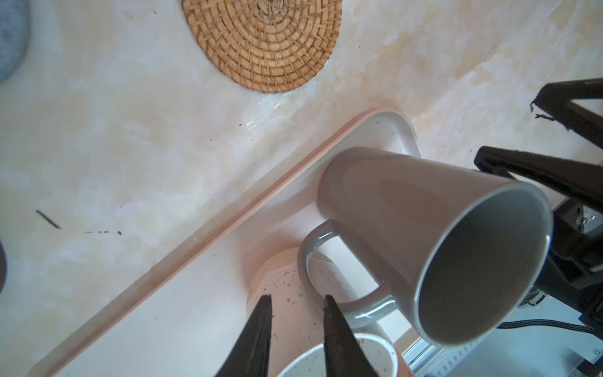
What's the camera depth reading for the point at column 390, row 22?
Approximately 17.0 centimetres
What's the camera depth reading for the point at column 256, row 317?
Approximately 7.7 centimetres
What's the camera depth reading for the point at column 321, row 89?
Approximately 16.9 centimetres
What's the camera depth reading for the point at column 108, row 48?
Approximately 12.8 centimetres
What's the camera depth reading for the point at column 338, row 83?
Approximately 17.2 centimetres
What's the camera depth reading for the point at column 251, row 84?
Approximately 15.0 centimetres
